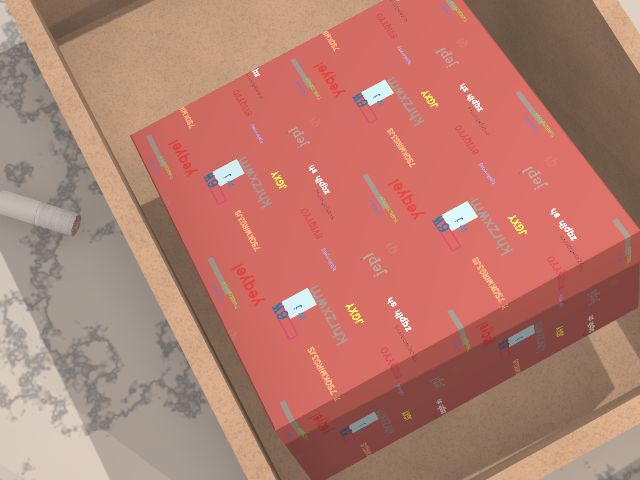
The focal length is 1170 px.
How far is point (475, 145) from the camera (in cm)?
58.5
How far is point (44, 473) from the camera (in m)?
0.675
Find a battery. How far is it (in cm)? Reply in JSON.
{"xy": [39, 213], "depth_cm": 69.8}
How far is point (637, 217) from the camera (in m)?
0.641
